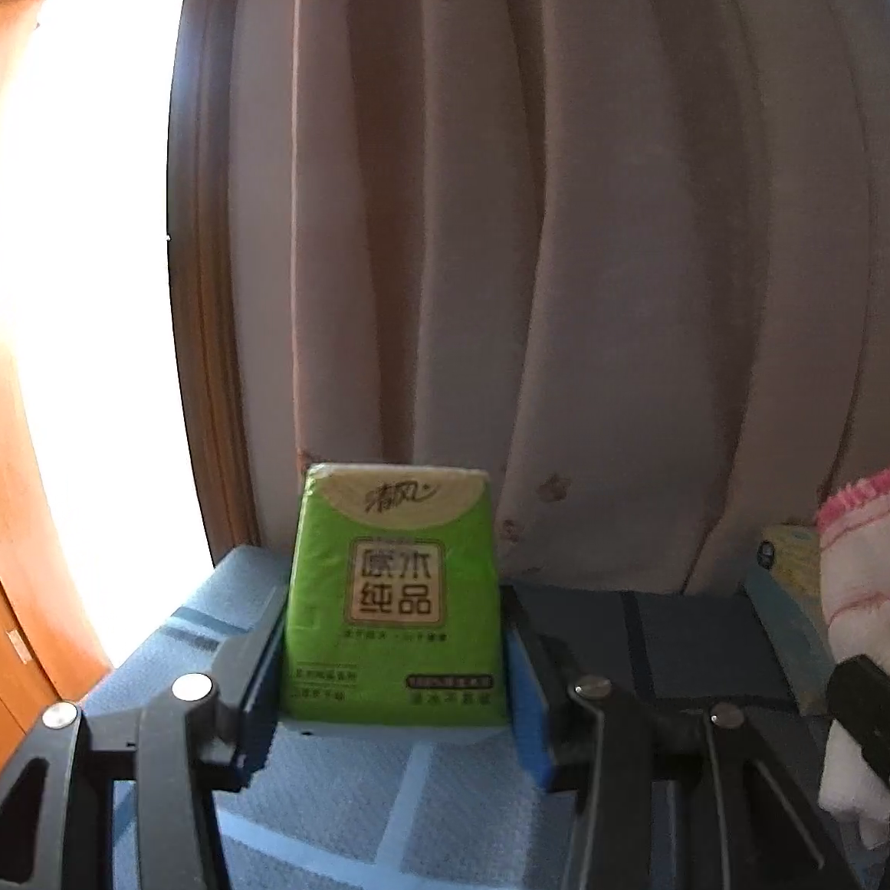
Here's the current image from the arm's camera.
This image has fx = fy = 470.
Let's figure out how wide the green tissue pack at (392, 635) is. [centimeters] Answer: 4.8 cm
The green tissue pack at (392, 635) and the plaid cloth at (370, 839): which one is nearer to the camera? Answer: The green tissue pack
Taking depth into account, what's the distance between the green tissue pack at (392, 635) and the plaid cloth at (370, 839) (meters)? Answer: 0.110 m
